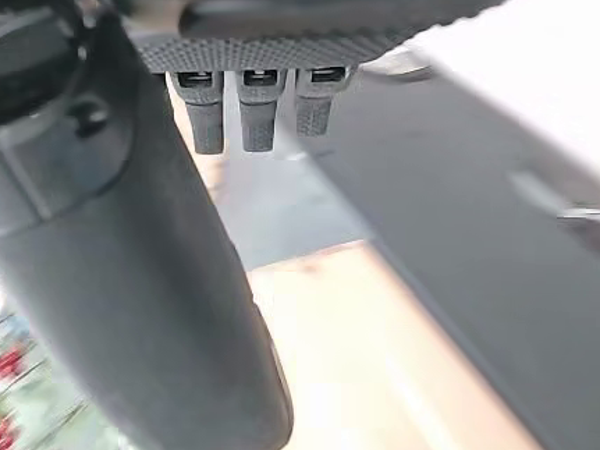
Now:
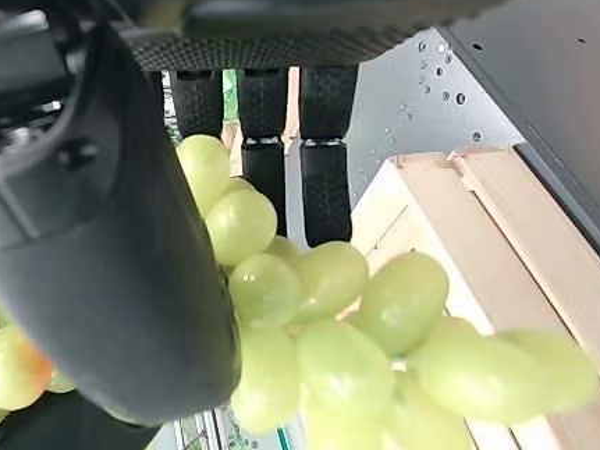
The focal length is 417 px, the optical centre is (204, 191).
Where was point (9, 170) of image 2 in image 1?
moved
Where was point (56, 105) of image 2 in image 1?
moved
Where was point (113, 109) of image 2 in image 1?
on the gripper
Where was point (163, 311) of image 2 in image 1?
on the gripper
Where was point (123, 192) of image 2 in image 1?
on the gripper
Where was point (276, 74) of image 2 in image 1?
on the gripper
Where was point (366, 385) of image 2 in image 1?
out of view
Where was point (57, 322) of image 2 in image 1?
on the gripper
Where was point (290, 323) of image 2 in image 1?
out of view
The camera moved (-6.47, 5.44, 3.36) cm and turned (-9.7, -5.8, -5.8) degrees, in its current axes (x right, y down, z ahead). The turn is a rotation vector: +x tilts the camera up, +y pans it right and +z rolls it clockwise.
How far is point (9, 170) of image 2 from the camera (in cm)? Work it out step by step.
Same point in image 1: it moved, so can't triangulate
Depth ≈ 4.5 cm
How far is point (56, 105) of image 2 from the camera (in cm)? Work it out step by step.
Same point in image 1: it moved, so can't triangulate
Depth ≈ 5.2 cm
